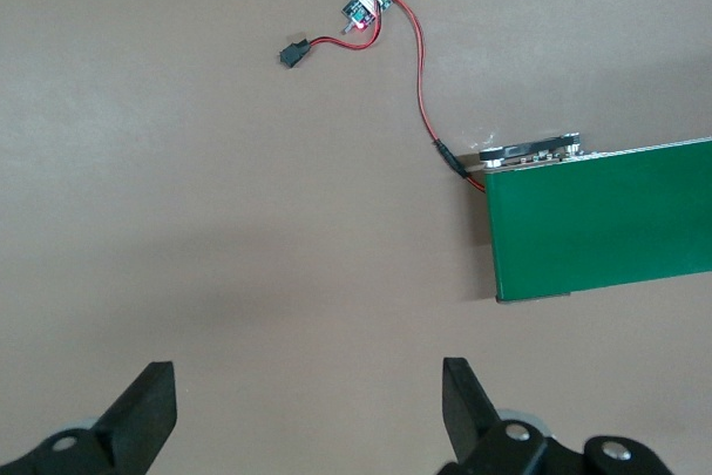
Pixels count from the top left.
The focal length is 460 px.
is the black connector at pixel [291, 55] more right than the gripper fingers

Nope.

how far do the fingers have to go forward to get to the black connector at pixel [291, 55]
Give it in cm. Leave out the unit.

39.5

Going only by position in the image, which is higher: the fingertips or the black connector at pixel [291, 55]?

The black connector at pixel [291, 55].

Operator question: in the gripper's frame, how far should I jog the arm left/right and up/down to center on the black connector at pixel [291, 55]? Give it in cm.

4.9 left; 19.9 up

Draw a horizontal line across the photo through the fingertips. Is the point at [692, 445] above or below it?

Below.

